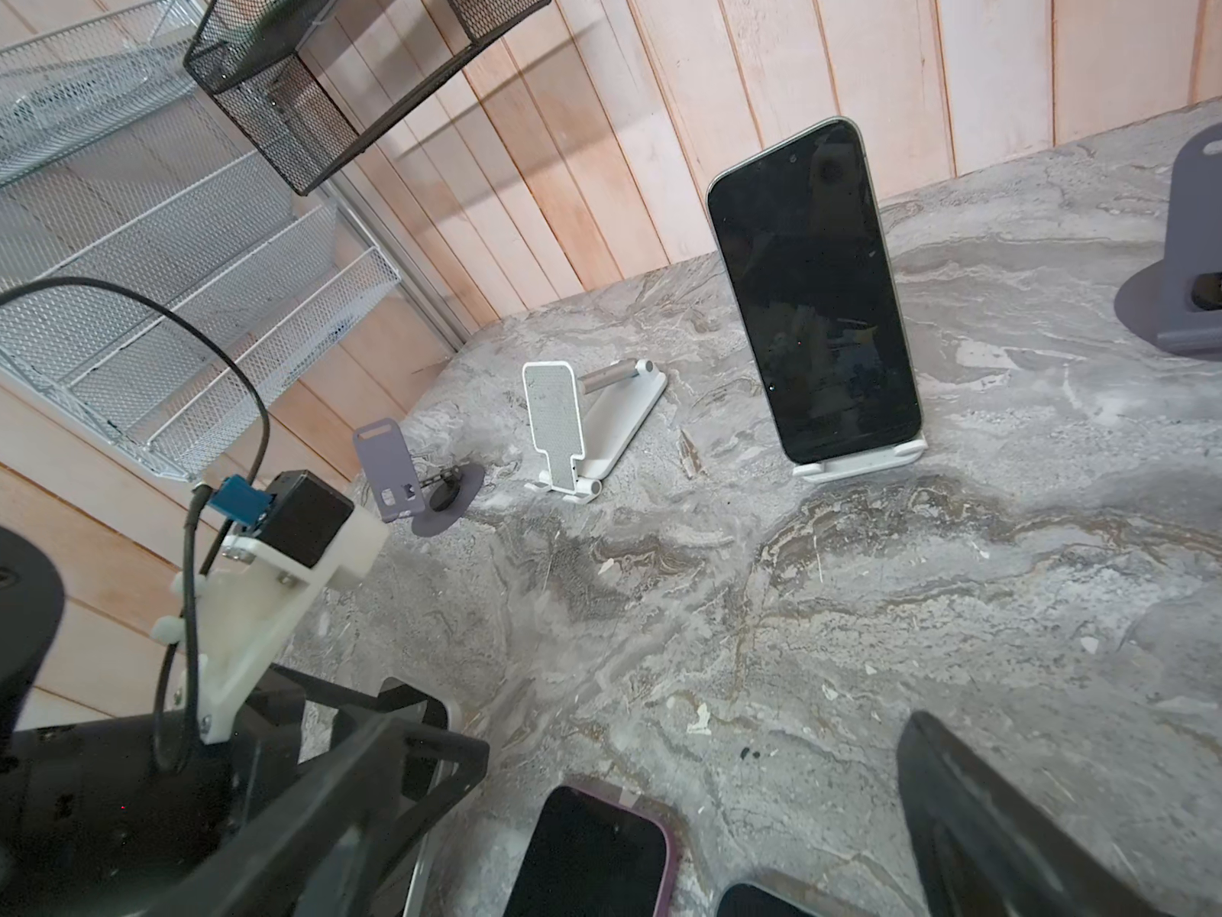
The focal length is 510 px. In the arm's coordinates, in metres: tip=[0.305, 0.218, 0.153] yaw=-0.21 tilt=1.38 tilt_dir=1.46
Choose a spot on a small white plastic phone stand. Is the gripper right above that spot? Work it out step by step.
Small white plastic phone stand: at (554, 396)
Spot straight below the gripper: (845, 911)
Error right in the image ≈ -0.112 m
Error up in the image ≈ 0.281 m
Image right, in the arm's axes = (cos(yaw), sin(yaw)) = (cos(-0.21), sin(-0.21)) = (0.978, -0.208)
Image up, in the arm's axes = (-sin(yaw), cos(yaw)) = (0.208, 0.978)
Move = error right × image right + error up × image up = -0.112 × (0.978, -0.208) + 0.281 × (0.208, 0.978) = (-0.051, 0.298) m
New position = tip + move = (0.305, 0.218) + (-0.051, 0.298) = (0.254, 0.516) m
Length of the move = √((-0.051)² + 0.298²) = 0.302 m
Lined up (within 0.02 m)? 0.302 ≥ 0.02, so no
